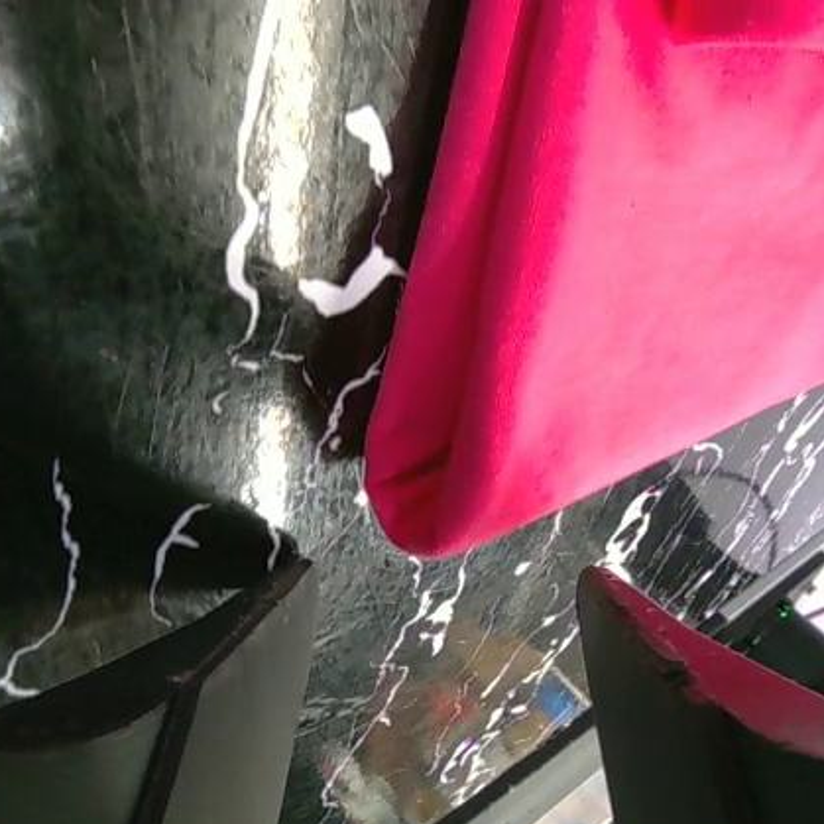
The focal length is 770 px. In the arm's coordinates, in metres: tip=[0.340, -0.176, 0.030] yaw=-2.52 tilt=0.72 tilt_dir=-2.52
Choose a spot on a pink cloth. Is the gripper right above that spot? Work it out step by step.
Pink cloth: pixel (695, 201)
Going straight down, the gripper lands at: (380, 518)
Offset right in the image ≈ 0.060 m
Offset up in the image ≈ 0.057 m
Image right, in the arm's axes = (cos(yaw), sin(yaw)) = (cos(-2.52), sin(-2.52)) = (-0.813, -0.582)
Image up, in the arm's axes = (-sin(yaw), cos(yaw)) = (0.582, -0.813)
Move = offset right × image right + offset up × image up = 0.060 × (-0.813, -0.582) + 0.057 × (0.582, -0.813) = (-0.016, -0.081) m
Goal = tip + move = (0.340, -0.176) + (-0.016, -0.081) = (0.324, -0.257) m
Distance to move = √((-0.016)² + (-0.081)²) = 0.083 m
Lined up (within 0.02 m)? 0.083 ≥ 0.02, so no
